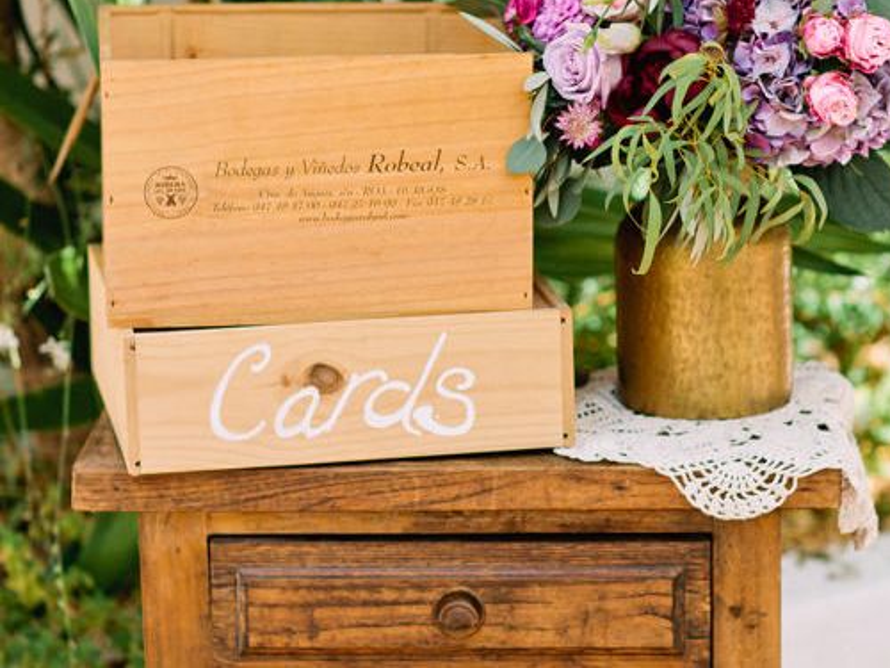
The length of the wooden crate @ [335, 387] is about 1 foot.
